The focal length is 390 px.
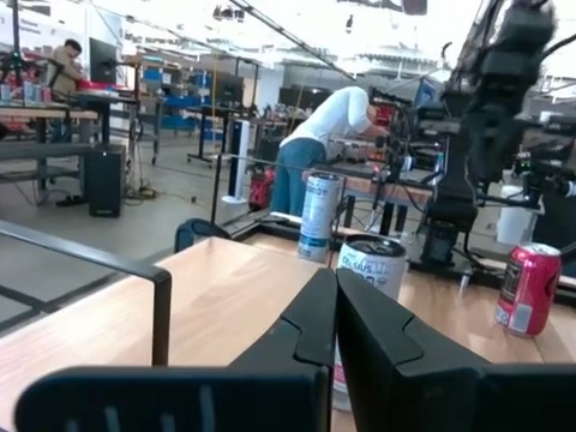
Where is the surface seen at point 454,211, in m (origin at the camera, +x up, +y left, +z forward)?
(0.007, -0.298, 0.685)

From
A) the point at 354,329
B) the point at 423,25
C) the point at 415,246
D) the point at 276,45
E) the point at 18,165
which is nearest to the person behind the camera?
the point at 354,329

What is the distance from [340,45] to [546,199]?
10.014 feet

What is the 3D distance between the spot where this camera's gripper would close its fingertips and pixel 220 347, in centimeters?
27.3

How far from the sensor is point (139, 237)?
307.9 centimetres

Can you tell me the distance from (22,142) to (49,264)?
63.67 inches

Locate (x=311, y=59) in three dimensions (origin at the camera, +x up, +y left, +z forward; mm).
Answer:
(1832, -278, 4556)

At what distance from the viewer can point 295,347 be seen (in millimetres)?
63

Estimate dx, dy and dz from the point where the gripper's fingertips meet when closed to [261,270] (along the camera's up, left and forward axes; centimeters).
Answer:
(-5.3, 5.0, 41.6)

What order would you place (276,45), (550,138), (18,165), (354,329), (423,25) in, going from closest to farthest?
(354,329) < (550,138) < (18,165) < (423,25) < (276,45)

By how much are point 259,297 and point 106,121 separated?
395.3 centimetres

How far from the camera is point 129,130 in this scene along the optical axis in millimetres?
4237

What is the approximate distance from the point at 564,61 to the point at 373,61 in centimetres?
195.4

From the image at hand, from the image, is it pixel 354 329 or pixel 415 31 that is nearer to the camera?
pixel 354 329

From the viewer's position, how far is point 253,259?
55.9 cm

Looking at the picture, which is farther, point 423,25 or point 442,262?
point 423,25

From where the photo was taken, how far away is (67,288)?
2.199m

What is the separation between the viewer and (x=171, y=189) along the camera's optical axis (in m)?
4.644

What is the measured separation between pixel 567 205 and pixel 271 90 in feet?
11.265

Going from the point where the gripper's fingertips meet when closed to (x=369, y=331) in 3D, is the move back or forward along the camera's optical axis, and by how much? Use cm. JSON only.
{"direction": "back", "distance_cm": 3.9}

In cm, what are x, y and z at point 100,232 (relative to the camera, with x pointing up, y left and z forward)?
(-12.8, 147.0, 309.2)

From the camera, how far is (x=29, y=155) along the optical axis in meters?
3.263

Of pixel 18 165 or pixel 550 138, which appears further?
pixel 18 165

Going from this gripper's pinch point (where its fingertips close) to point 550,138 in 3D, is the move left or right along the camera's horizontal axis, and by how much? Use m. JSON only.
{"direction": "right", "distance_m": 0.298}

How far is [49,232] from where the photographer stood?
9.749ft

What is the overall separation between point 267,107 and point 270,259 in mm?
4211

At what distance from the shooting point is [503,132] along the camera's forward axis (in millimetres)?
444
